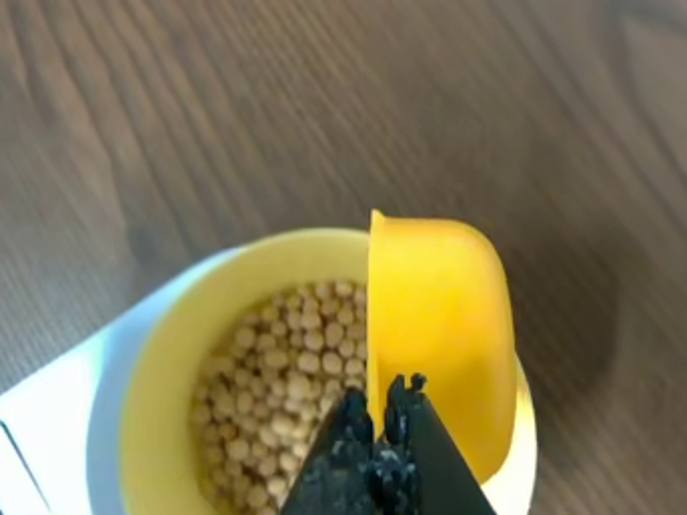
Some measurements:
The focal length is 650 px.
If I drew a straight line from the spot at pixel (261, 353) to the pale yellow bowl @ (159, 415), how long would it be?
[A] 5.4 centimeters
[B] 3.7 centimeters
B
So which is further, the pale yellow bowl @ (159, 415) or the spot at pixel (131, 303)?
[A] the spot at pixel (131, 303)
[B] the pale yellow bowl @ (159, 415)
A
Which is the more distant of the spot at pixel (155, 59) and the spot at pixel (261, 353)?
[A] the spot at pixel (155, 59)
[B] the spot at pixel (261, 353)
A
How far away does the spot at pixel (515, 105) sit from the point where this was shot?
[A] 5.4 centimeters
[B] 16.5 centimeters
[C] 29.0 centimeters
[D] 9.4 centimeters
C
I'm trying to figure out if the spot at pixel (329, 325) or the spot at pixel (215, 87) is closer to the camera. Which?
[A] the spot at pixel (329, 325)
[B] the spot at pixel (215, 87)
A
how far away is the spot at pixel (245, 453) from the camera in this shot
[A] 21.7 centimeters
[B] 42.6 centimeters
A
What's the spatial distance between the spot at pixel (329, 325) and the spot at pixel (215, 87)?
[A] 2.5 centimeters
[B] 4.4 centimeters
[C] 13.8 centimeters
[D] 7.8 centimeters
C
